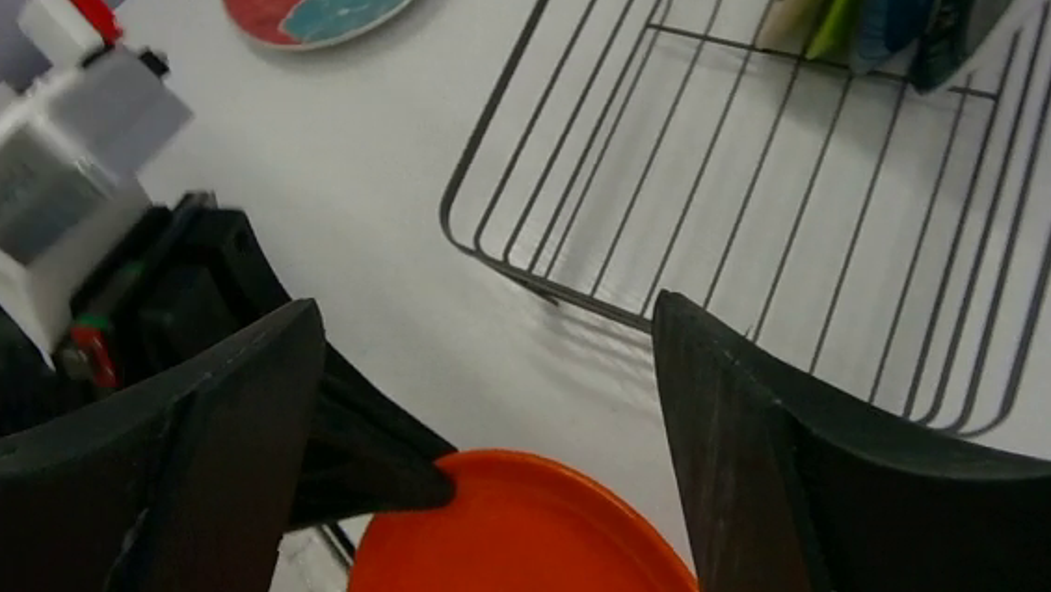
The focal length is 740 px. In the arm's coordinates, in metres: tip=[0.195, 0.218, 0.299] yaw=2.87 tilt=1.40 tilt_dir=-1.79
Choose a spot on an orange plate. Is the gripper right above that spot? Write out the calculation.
Orange plate: at (536, 563)
Spot straight below the gripper: (654, 501)
Error right in the picture: about -0.025 m
Error up in the picture: about -0.038 m
Picture right, in the arm's axes = (cos(yaw), sin(yaw)) = (cos(2.87), sin(2.87)) = (-0.963, 0.268)
Picture up, in the arm's axes = (-sin(yaw), cos(yaw)) = (-0.268, -0.963)
Move = error right * picture right + error up * picture up = -0.025 * (-0.963, 0.268) + (-0.038) * (-0.268, -0.963) = (0.034, 0.030) m
Target = tip + move = (0.195, 0.218) + (0.034, 0.030) = (0.229, 0.248) m
Distance to move = sqrt(0.034^2 + 0.030^2) = 0.045 m
Lined up (within 0.02 m)? 0.045 >= 0.02, so no
